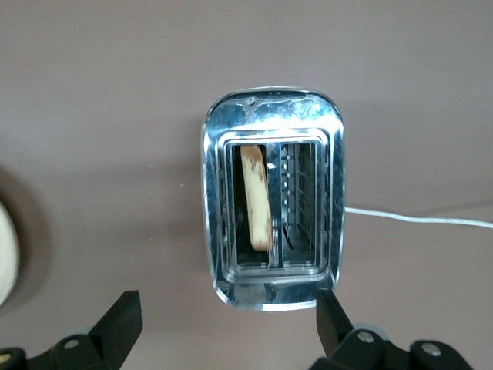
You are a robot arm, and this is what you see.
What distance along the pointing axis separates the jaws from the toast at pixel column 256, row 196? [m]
The remaining forward travel before the fingers are even with the toast at pixel column 256, row 196 is 0.135m.
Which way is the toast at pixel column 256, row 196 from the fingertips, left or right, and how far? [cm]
The left/right gap between the gripper fingers and the toast at pixel column 256, row 196 measures 2.0cm to the right.
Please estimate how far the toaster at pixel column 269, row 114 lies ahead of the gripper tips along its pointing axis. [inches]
The fingertips would draw level with the toaster at pixel column 269, row 114 after a forward move of 6.0in.
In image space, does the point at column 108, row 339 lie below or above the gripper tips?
In the photo, the point at column 108, row 339 is below the gripper tips.
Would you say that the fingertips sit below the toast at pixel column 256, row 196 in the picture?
Yes.
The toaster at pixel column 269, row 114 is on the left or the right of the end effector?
For alignment with the toaster at pixel column 269, row 114, the direction of travel is right.
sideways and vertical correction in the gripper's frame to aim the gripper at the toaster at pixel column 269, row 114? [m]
Aligning the claw with the toaster at pixel column 269, row 114 in the gripper's own frame takes 0.034m to the right and 0.116m up.
